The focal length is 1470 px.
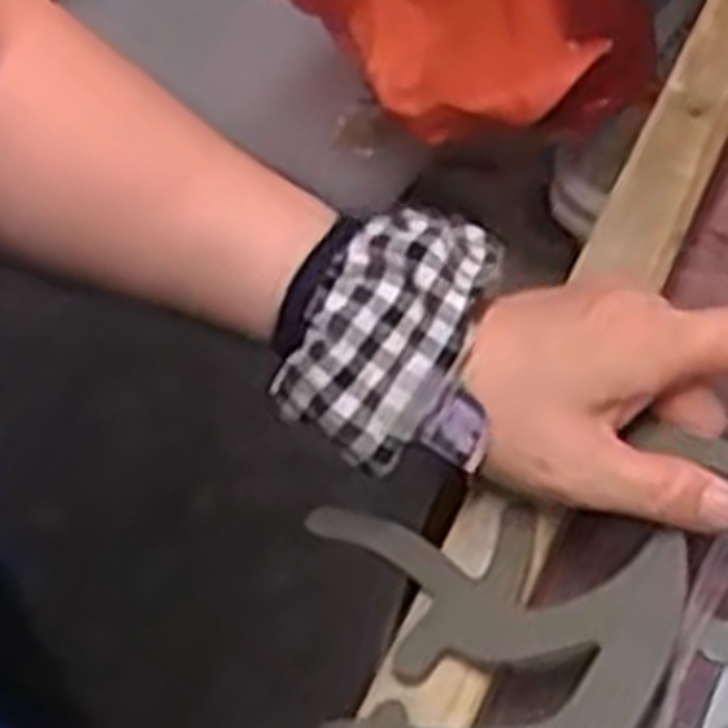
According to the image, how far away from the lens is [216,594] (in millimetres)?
1356

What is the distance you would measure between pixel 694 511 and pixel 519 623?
62 mm

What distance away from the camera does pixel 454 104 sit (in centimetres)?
110.1

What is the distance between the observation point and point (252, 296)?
0.477 m

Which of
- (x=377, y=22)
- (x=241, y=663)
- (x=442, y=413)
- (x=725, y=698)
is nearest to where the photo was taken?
(x=725, y=698)

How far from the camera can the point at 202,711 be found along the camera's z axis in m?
1.325

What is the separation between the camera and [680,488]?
446mm

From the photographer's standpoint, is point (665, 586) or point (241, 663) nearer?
point (665, 586)

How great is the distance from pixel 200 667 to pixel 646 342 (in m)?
0.958

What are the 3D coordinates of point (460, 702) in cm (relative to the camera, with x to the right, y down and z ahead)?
(2.9, 9.9, 44.9)

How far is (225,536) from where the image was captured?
1.370 meters

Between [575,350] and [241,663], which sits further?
[241,663]

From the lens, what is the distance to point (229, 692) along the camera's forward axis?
133.3cm

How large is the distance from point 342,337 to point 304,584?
934 millimetres

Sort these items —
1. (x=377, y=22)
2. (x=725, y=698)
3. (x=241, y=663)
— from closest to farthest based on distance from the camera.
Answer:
(x=725, y=698), (x=377, y=22), (x=241, y=663)

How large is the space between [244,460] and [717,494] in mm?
958

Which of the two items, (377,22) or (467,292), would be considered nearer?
(467,292)

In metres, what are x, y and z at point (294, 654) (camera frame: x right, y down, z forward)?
(-0.059, 0.254, 1.347)

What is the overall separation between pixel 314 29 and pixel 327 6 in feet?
1.714

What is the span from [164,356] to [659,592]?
972 millimetres

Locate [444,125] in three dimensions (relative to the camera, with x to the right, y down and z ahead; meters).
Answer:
(0.062, -0.183, 1.122)

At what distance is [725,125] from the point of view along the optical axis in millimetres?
576

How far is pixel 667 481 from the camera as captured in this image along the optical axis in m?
0.443
